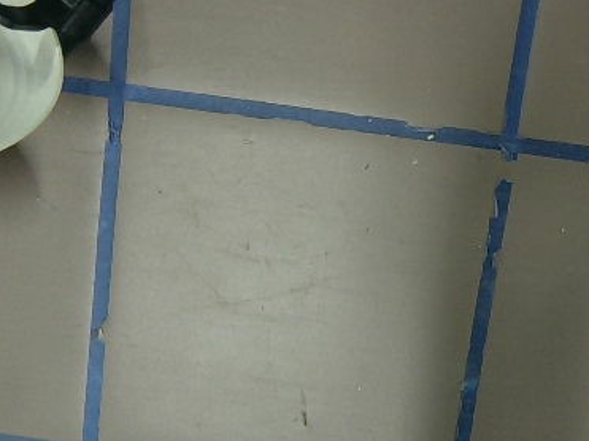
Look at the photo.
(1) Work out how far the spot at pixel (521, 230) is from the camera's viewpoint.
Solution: Roughly 44.6 centimeters
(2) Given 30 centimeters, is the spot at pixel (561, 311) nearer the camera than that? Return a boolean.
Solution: False
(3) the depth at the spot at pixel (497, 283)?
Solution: Roughly 45.4 centimeters
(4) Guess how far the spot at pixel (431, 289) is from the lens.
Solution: Roughly 46.2 centimeters
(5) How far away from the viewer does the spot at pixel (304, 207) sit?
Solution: Roughly 46.4 centimeters
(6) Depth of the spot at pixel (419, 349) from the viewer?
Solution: Roughly 47.0 centimeters
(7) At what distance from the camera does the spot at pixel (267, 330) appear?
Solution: Roughly 48.3 centimeters
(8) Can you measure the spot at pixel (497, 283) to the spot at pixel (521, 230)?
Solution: Roughly 3.7 centimeters
